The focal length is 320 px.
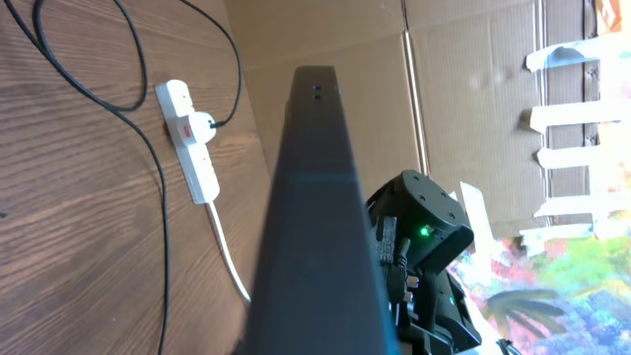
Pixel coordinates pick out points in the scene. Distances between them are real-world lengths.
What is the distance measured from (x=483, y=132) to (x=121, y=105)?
2.733ft

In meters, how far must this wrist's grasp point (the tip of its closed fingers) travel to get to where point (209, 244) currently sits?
0.52

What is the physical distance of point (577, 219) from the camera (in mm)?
892

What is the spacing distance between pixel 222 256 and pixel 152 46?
0.38 meters

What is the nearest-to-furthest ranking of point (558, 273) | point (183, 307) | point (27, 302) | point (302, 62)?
point (27, 302) → point (183, 307) → point (302, 62) → point (558, 273)

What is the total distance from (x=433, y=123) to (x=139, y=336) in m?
0.80

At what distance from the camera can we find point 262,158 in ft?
2.99

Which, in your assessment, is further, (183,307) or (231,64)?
(231,64)

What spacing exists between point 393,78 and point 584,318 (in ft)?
3.09

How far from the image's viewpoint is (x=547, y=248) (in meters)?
0.94

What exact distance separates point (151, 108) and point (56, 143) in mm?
168

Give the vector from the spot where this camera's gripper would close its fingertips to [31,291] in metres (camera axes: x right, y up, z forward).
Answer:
(-0.252, -0.067, 0.186)

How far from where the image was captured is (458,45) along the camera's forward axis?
2.634ft

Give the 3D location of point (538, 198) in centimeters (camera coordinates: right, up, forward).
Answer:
(62.5, -5.7, 89.1)

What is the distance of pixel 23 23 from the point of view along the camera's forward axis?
1.029 ft

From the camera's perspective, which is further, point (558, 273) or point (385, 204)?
point (558, 273)

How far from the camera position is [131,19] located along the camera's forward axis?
0.47 metres

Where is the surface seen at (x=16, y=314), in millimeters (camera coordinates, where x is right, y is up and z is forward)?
(-254, -115, 269)

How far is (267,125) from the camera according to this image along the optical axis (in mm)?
915

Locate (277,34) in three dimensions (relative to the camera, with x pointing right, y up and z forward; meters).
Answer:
(-0.103, 0.383, 0.848)

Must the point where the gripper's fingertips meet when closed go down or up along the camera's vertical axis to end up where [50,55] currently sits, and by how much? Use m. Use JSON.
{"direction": "up", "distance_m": 0.163}

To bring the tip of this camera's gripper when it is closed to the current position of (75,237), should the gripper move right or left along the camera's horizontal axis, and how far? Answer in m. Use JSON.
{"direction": "left", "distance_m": 0.249}

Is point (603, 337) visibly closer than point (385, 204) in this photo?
No

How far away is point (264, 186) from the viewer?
0.88 m

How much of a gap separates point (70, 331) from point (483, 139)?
3.031 feet

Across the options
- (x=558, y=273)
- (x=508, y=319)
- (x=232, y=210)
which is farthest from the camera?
(x=508, y=319)

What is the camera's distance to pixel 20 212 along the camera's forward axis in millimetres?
284
